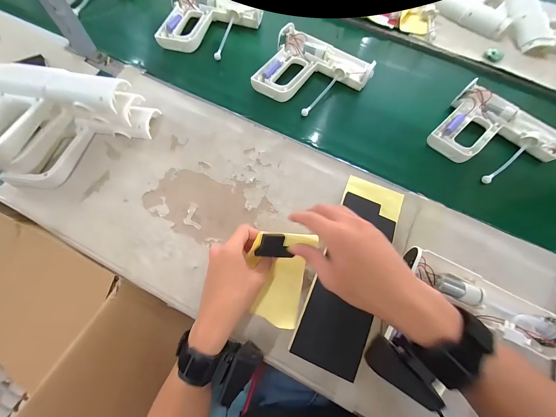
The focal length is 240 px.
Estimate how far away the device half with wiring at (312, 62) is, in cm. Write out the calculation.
Endpoints: (278, 34), (367, 82)
Real size ≈ 21.6 cm
Apparent size = √((367 − 278)² + (82 − 34)²) = 101 px
Depth = focal length × real size ÷ apparent size = 240 × 21.6 ÷ 101 = 51.3 cm
